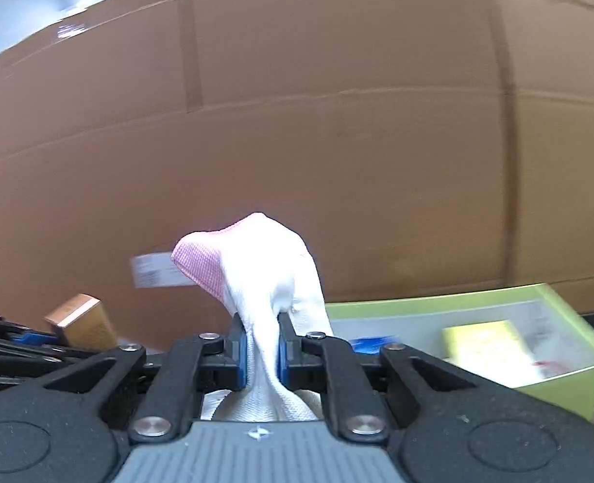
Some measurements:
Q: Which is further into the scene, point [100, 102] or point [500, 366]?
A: point [100, 102]
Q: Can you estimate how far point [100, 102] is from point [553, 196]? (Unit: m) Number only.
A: 0.541
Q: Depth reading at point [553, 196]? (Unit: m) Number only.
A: 0.342
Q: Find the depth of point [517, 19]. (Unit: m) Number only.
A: 0.295
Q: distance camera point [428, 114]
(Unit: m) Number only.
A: 0.336
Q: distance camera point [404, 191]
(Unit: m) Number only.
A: 0.359
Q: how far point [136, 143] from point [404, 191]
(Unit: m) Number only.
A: 0.294
